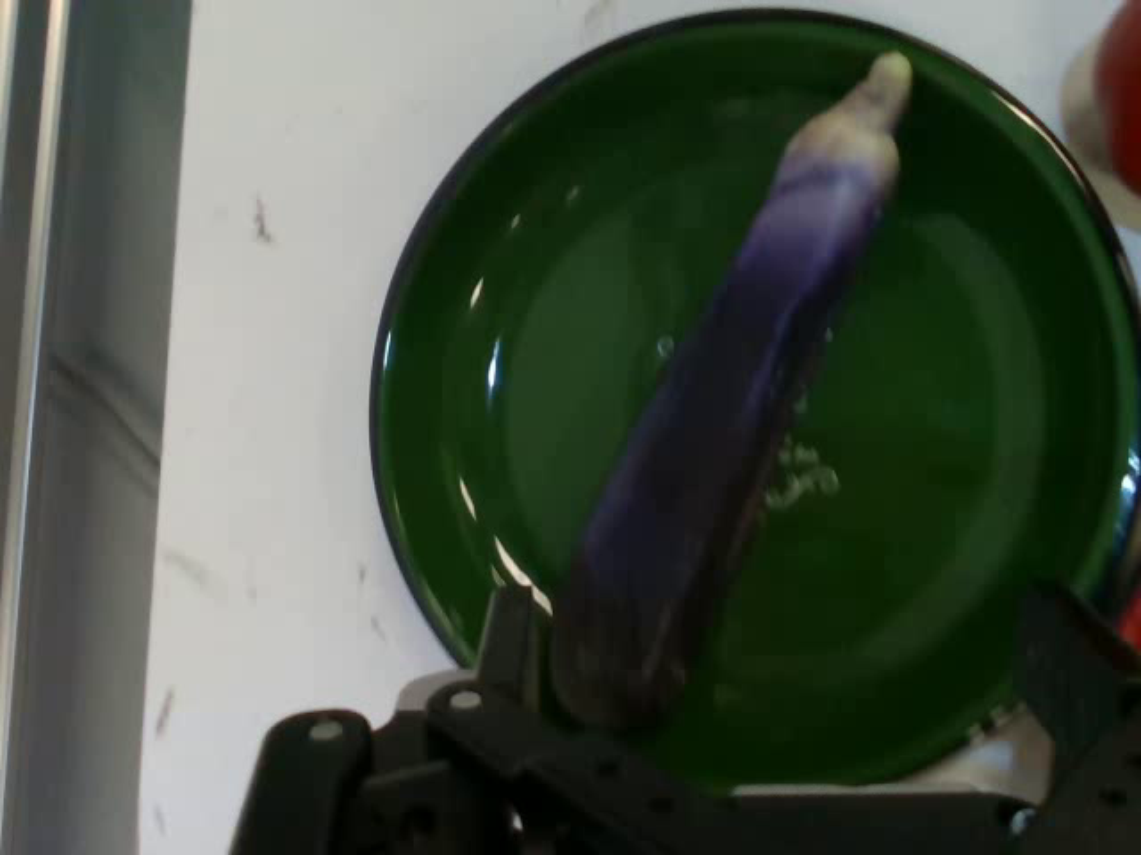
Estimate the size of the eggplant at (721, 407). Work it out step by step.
True span ≈ 19.6 cm
Endpoints: (586, 722), (862, 80)
Apparent span = √((862 - 586)² + (722 - 80)²) = 699 px
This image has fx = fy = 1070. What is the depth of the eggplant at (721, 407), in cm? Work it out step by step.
Distance from the camera = focal length · true span / apparent span = 1070 · 19.6 / 699 = 30.0 cm
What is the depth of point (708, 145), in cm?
33.6
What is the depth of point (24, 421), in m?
0.552
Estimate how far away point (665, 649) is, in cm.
30.0
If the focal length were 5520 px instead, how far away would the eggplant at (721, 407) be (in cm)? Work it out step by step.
Distance from the camera = focal length · true span / apparent span = 5520 · 19.6 / 699 = 154.8 cm
